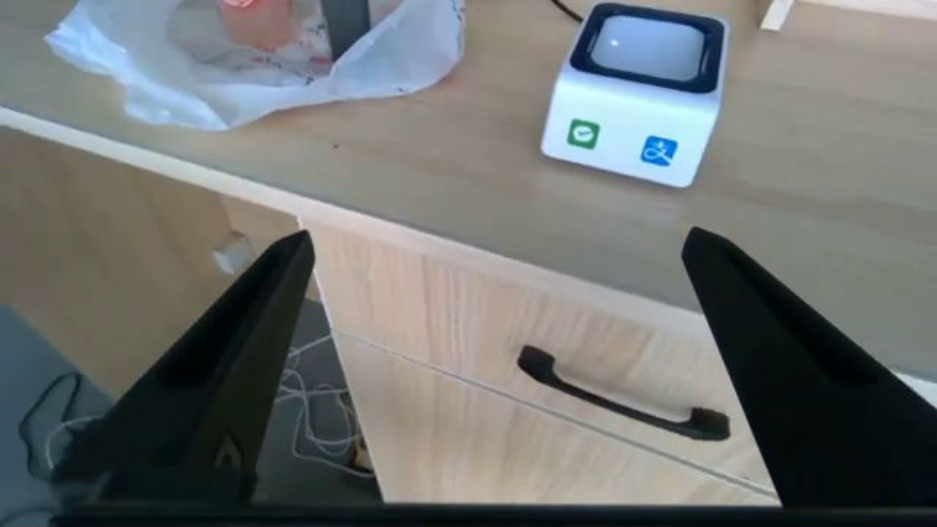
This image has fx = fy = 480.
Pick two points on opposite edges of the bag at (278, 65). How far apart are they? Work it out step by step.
Real size ≈ 25.7 cm
Edges: (73, 65), (456, 65)
Size in pixels = 456 − 73 = 383 px
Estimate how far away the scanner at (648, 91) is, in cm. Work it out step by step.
Real size ≈ 9.1 cm
Edges: (561, 70), (719, 108)
Size in pixels = √((719 − 561)² + (108 − 70)²) = 163 px
Depth = focal length × real size ÷ size in pixels = 480 × 9.1 ÷ 163 = 26.8 cm
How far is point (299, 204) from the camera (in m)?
0.292
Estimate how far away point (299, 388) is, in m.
1.258
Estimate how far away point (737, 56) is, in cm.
42.2
